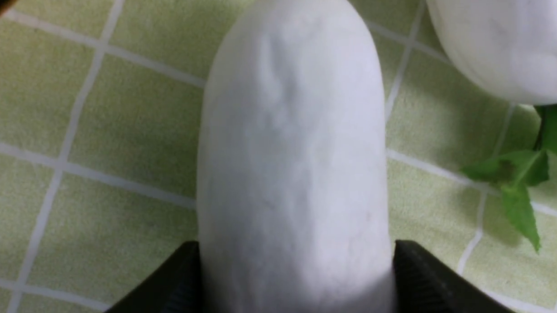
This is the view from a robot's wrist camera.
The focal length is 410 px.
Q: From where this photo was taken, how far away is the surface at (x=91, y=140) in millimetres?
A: 132mm
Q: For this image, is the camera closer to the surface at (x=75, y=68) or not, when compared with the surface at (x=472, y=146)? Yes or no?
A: yes
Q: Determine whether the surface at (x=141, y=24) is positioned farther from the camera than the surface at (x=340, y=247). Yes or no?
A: yes
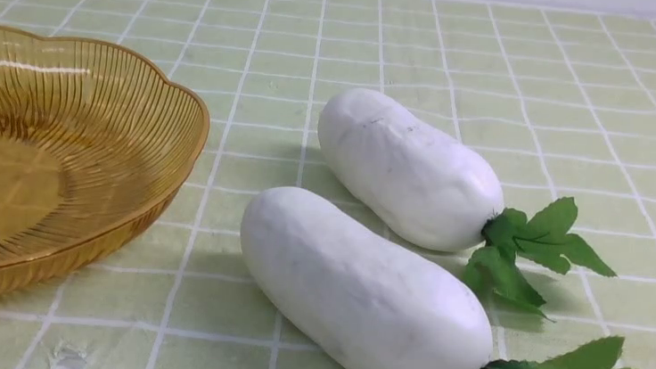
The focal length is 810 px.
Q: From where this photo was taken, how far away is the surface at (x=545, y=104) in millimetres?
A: 570mm
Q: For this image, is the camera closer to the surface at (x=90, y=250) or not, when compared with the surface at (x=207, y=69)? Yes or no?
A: yes
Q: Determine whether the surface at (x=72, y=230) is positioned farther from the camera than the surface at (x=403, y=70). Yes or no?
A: no
